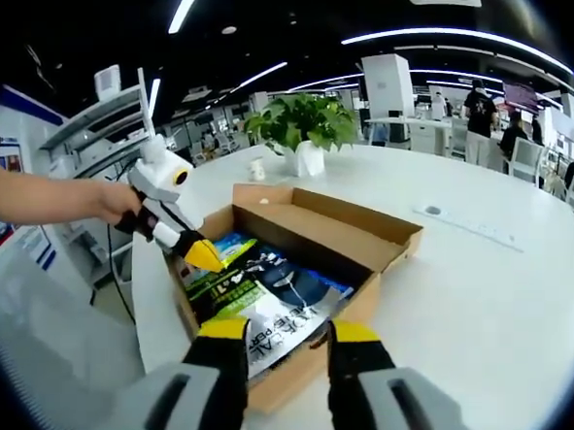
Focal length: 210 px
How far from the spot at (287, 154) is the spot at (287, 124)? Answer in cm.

12.9cm

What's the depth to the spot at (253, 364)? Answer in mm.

117mm

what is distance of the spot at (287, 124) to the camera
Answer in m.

0.599m

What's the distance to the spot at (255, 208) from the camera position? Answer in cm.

35.9cm

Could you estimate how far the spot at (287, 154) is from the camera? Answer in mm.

708mm

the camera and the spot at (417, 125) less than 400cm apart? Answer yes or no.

Yes

